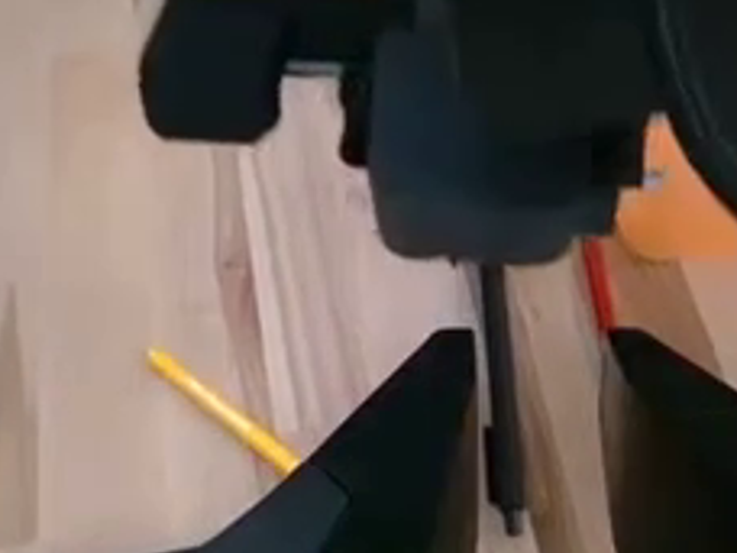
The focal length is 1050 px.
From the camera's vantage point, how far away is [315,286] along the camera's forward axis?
456 mm

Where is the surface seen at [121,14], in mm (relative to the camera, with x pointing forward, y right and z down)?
(555, -130, -139)

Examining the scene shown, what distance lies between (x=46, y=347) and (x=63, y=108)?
13.2 centimetres

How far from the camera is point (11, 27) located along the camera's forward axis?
0.560 m

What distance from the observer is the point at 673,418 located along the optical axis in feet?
0.269

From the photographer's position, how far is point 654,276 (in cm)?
43.4

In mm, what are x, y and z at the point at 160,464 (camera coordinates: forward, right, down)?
(426, -81, 73)

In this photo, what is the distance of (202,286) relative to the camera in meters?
0.463

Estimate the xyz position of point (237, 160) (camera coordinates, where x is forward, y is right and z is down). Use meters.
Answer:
(0.495, -0.060, -0.055)

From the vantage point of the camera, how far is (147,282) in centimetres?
46.8

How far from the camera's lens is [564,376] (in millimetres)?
419

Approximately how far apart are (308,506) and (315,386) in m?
0.366

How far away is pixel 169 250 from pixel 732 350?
9.67 inches

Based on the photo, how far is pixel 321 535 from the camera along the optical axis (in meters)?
0.065

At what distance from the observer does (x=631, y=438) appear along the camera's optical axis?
93 mm
